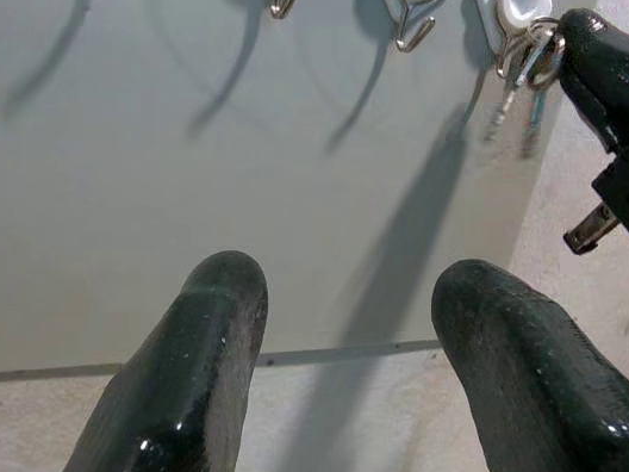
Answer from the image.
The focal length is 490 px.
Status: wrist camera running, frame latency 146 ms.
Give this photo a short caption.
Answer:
Gripper facing a board with hooks
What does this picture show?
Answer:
Two dark gripper fingers point toward a pale board with metal hooks along the top, and small metal items hang on a ring near the right corner.
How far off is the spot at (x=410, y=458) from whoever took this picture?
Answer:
34.2 centimeters
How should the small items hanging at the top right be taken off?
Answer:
Grip the ring and lift gently
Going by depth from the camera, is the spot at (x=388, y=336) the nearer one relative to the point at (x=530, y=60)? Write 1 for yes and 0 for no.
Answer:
0
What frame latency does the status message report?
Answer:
The reported frame latency is 146 ms.
